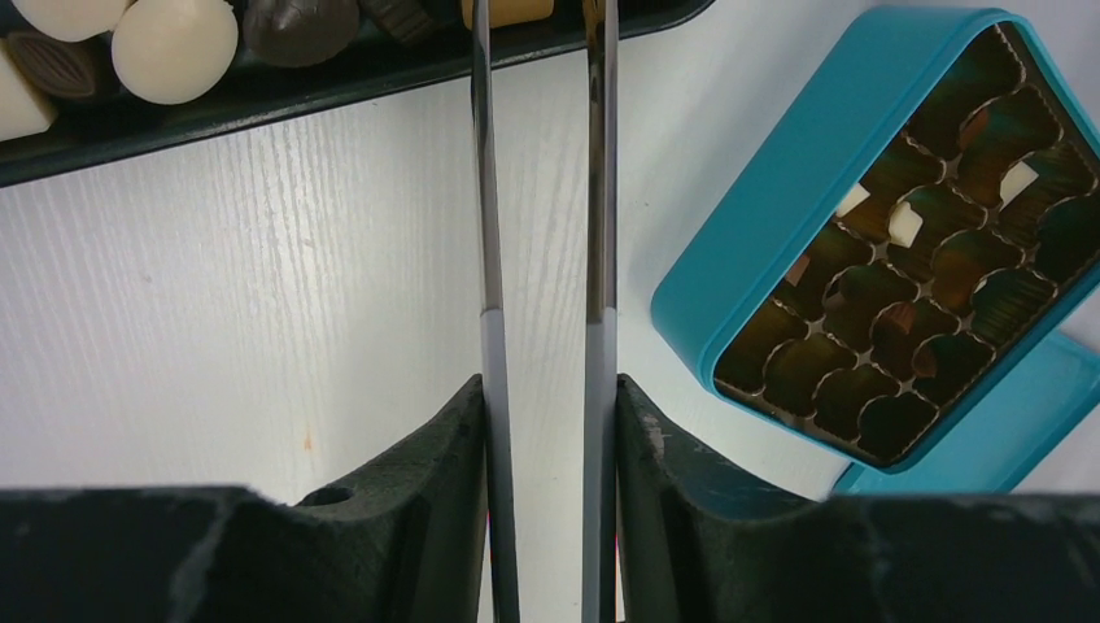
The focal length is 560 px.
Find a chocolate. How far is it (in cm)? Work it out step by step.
Position in the image: (300, 31)
Edges: (244, 33), (356, 33)
Size in pixels = 356 - 244 = 112 px
Real size ≈ 3.3 cm
Depth = focal length · real size / size in pixels = 560 · 3.3 / 112 = 16.5 cm
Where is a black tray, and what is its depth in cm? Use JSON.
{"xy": [119, 129], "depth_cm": 17.4}
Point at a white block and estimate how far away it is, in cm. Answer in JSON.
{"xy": [29, 113], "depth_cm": 16.8}
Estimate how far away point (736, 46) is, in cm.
23.5
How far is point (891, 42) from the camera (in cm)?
22.0
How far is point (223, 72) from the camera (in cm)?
17.7
